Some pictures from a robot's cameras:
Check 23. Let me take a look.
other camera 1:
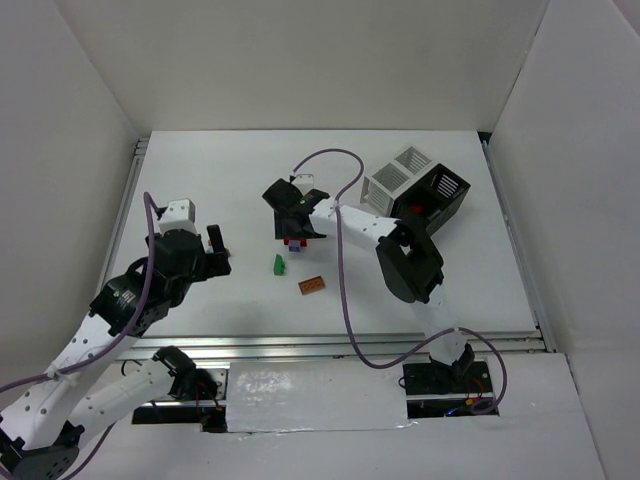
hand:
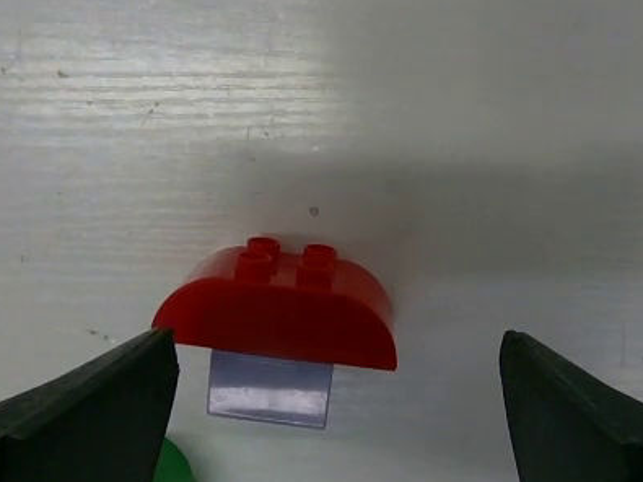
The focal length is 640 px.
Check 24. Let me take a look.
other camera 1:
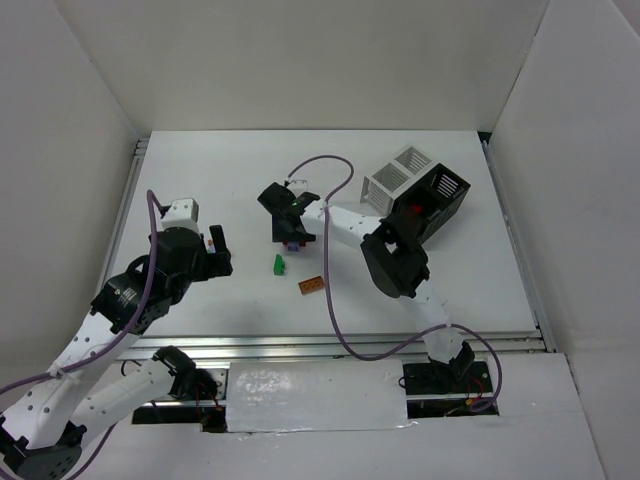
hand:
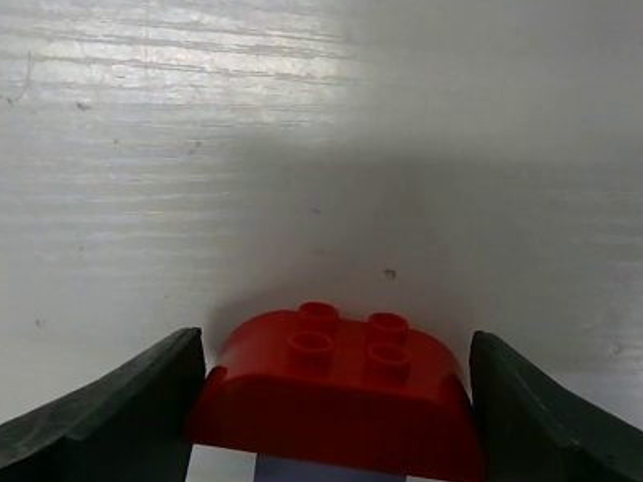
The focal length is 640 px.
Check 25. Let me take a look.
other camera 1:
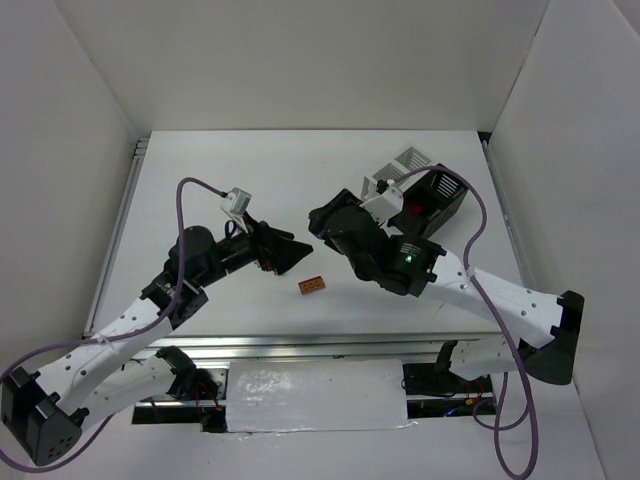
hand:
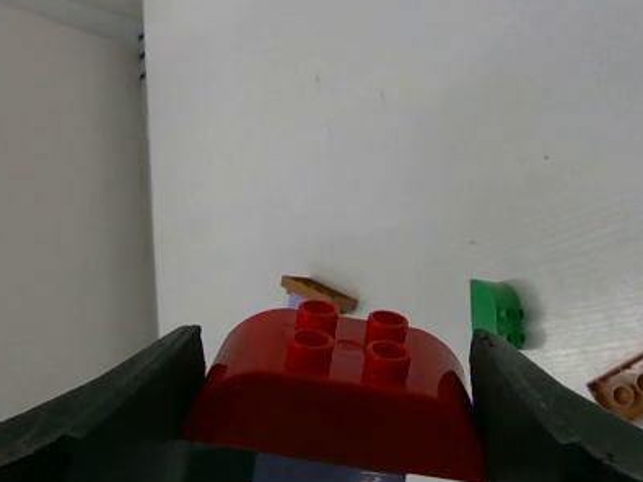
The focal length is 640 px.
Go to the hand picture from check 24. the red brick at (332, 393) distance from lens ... 12.2 cm
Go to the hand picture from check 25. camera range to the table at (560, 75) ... 41.9 cm
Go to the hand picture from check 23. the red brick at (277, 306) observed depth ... 15.9 cm
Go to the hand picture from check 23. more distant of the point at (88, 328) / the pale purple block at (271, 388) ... the point at (88, 328)
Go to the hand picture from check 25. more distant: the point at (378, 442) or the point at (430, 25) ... the point at (430, 25)
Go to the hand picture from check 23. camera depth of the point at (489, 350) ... 19.0 cm
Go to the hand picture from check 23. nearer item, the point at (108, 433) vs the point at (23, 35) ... the point at (108, 433)
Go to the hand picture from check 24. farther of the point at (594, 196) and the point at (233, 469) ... the point at (233, 469)
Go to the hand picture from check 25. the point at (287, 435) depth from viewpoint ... 12.1 cm
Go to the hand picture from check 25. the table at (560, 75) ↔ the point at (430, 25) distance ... 12.8 cm
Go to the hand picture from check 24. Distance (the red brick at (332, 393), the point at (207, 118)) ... 6.5 cm
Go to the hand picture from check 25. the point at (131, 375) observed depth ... 11.4 cm
